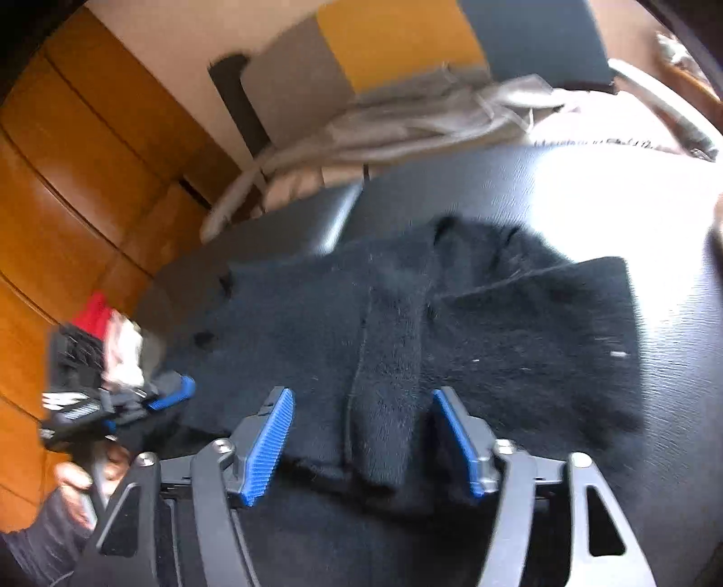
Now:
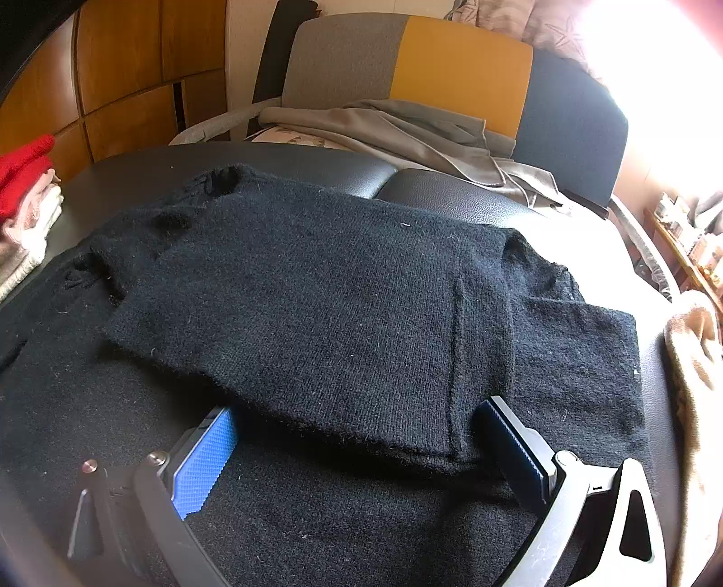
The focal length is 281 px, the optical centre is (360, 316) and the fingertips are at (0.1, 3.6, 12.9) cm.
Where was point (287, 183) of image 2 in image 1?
[259, 271]
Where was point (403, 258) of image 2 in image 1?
[327, 302]
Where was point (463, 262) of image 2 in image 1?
[375, 282]
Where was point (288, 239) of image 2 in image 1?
[260, 323]
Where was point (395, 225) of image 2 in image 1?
[327, 273]
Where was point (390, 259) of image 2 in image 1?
[318, 309]
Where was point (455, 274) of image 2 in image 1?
[367, 299]
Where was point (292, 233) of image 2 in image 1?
[262, 316]
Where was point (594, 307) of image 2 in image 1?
[545, 275]
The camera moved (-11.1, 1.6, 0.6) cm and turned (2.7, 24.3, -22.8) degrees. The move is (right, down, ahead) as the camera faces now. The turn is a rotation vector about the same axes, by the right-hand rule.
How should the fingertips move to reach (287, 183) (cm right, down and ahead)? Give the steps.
Match in image 1: (259, 271)
Lens distortion: large, but it has little effect on this depth
With the camera's turn undone = (259, 271) rotated by (-2.7, -24.3, 22.8) degrees = (129, 201)
Parallax in x = 129 - 287 = -158 px
Pixels from centre = 129 - 360 = -231 px
Depth = (focal length * move right - pixels from centre * move ahead) / parallax = (281 * (-11.1) - (-231) * 0.6) / (-158) = (-3119.1 - (-138.6)) / (-158) = -2980.5 / (-158) = 18.9 cm
Right of the camera: about -5.5 cm
Down from the camera: about -10.1 cm
Offset = (right, down, depth) - fingertips = (-5.5, -10.1, 18.9) - (0.1, 3.6, 12.9) = (-5.6, -13.7, 6.0) cm
Would closing now pinch that exact spot? no
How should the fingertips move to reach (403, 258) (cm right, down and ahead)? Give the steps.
Match in image 1: (327, 302)
Lens distortion: small
With the camera's turn undone = (327, 302) rotated by (-2.7, -24.3, 22.8) degrees = (202, 275)
Parallax in x = 202 - 403 = -201 px
Pixels from centre = 202 - 360 = -158 px
Depth = (focal length * move right - pixels from centre * move ahead) / parallax = (281 * (-11.1) - (-158) * 0.6) / (-201) = (-3119.1 - (-94.8)) / (-201) = -3024.3 / (-201) = 15.0 cm
Right of the camera = (x - centre x) * depth / focal length = (403 - 360) * 15.0 / 281 = 2.3 cm
Down from the camera = (y - centre y) * depth / focal length = (258 - 316) * 15.0 / 281 = -3.1 cm
Offset = (right, down, depth) - fingertips = (2.3, -3.1, 15.0) - (0.1, 3.6, 12.9) = (2.2, -6.7, 2.1) cm
Would closing now pinch that exact spot? no
